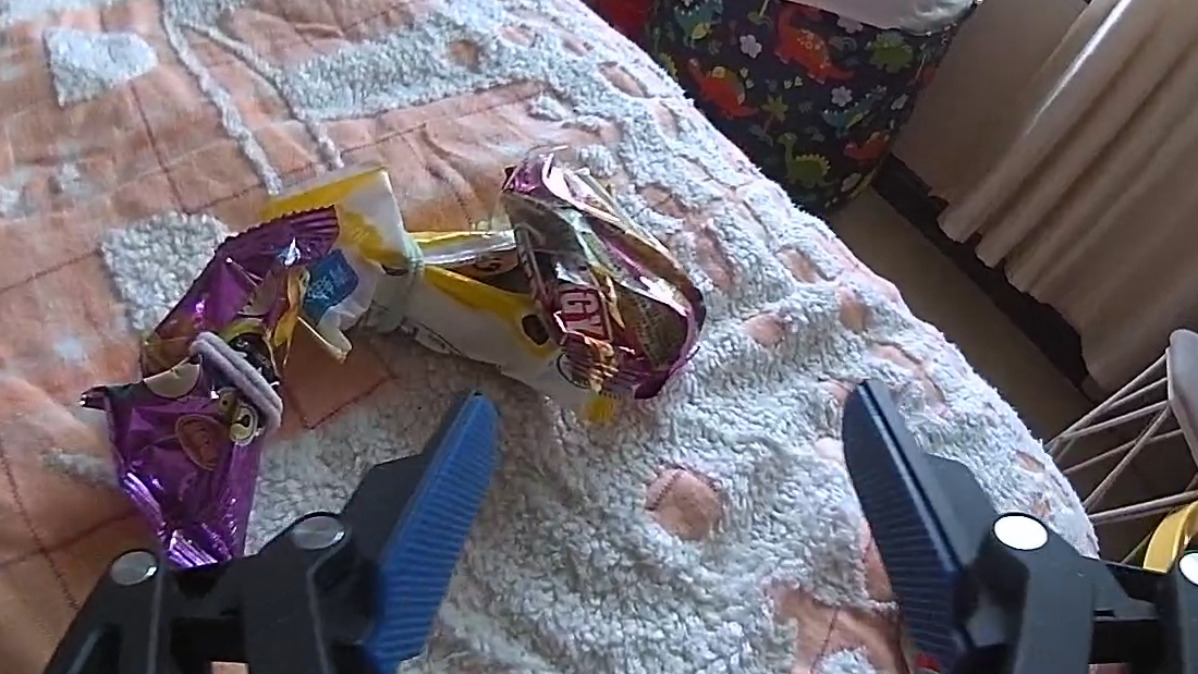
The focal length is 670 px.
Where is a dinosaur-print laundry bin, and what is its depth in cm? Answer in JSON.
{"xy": [815, 95], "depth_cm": 102.1}
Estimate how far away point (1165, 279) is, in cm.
104.0
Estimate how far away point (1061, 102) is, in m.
1.013
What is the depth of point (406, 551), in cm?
7.3
